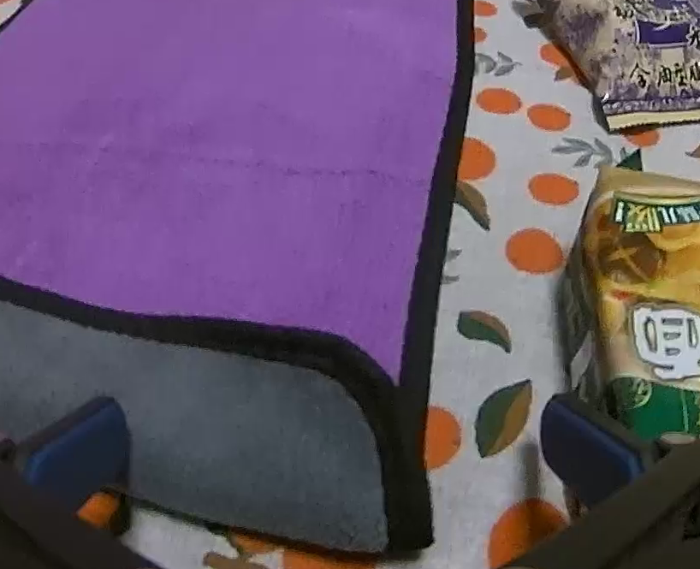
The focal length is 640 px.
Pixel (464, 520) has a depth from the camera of 15.7 centimeters.
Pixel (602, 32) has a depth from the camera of 26.7 centimeters.
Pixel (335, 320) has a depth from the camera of 19.7 centimeters.
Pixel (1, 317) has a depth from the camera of 18.6 centimeters.
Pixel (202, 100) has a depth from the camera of 27.2 centimeters.
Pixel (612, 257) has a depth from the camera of 16.4 centimeters.
